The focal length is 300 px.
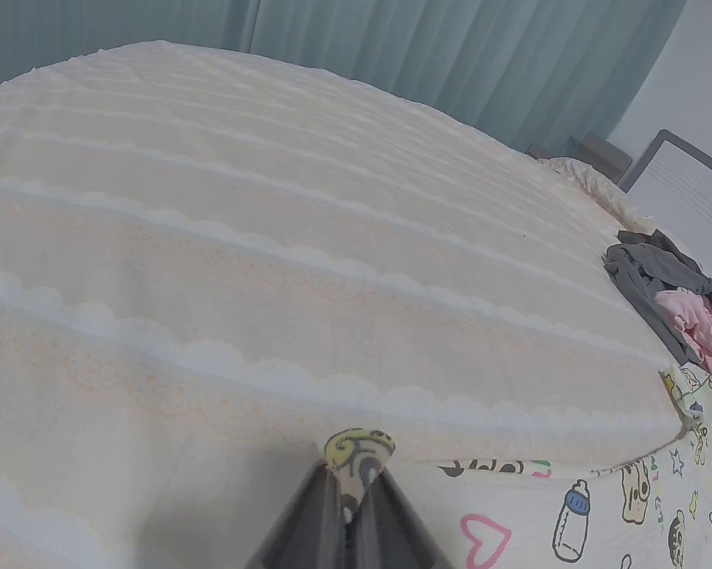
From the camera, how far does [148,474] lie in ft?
0.23

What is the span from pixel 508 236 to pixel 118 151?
1.219ft

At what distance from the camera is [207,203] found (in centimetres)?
17.5

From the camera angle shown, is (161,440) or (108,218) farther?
(108,218)

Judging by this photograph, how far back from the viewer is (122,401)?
0.08 metres

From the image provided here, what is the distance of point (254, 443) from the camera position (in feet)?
0.30

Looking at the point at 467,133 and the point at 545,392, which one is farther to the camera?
the point at 467,133

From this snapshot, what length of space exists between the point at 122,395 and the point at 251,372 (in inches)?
1.91

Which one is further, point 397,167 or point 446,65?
point 446,65

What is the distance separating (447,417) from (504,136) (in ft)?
5.02

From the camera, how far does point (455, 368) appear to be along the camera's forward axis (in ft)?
0.48

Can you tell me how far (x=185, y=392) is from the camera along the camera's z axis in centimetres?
9.4

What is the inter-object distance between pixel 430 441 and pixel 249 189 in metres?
0.19

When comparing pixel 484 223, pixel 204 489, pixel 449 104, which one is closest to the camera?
pixel 204 489

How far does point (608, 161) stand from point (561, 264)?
4.457ft

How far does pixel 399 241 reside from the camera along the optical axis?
214 millimetres

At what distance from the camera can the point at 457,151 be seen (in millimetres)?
527

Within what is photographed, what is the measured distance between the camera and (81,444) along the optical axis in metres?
0.07

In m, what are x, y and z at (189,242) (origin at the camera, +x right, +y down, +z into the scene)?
(-0.088, -0.023, 0.147)

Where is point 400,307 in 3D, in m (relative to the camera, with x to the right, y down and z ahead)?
(0.024, 0.013, 0.164)

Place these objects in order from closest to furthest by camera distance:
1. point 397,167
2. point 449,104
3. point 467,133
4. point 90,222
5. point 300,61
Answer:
point 90,222, point 397,167, point 467,133, point 300,61, point 449,104

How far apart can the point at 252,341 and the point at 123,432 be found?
60 mm

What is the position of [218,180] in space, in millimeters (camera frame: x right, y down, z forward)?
(-98, -76, 198)
